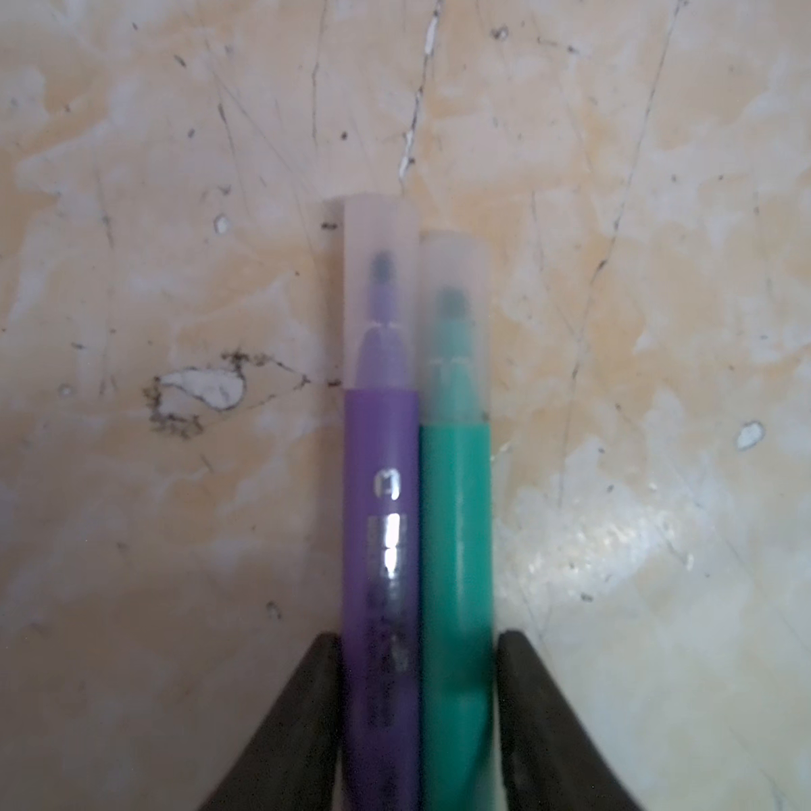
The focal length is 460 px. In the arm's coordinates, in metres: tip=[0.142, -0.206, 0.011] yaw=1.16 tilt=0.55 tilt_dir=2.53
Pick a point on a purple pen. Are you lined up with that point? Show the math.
Purple pen: at (390, 781)
Where the gripper would land: (418, 659)
Offset right in the image ~ -0.006 m
Offset up in the image ~ -0.014 m
Image right, in the arm's axes = (cos(yaw), sin(yaw)) = (cos(1.16), sin(1.16)) = (0.399, 0.917)
Image up, in the arm's axes = (-sin(yaw), cos(yaw)) = (-0.917, 0.399)
Move = offset right * image right + offset up * image up = -0.006 * (0.399, 0.917) + (-0.014) * (-0.917, 0.399) = (0.010, -0.011) m
Goal = tip + move = (0.142, -0.206) + (0.010, -0.011) = (0.152, -0.217) m
Length of the move = sqrt(0.010**2 + (-0.011)**2) = 0.015 m
Lined up (within 0.02 m)? 0.015 < 0.02, so yes
